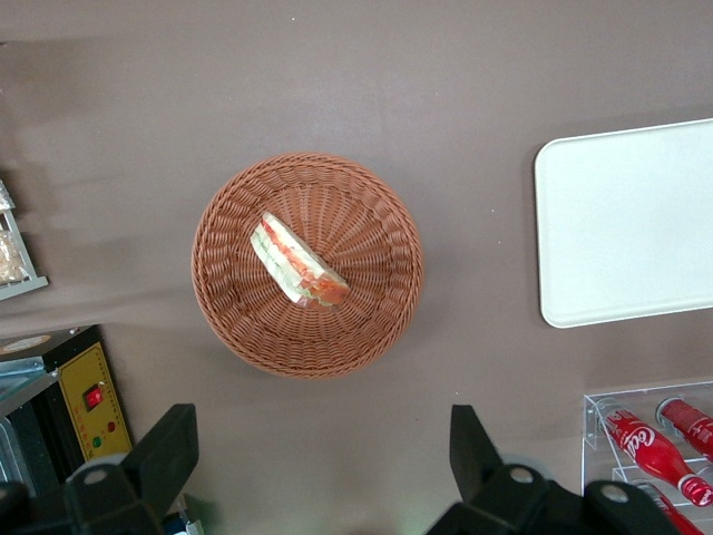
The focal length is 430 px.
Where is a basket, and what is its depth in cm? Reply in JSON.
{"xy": [228, 294], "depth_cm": 58.5}
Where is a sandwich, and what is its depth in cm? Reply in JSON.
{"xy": [298, 264], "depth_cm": 49.2}
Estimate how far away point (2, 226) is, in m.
0.558
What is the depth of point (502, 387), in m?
0.651
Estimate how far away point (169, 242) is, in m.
0.590
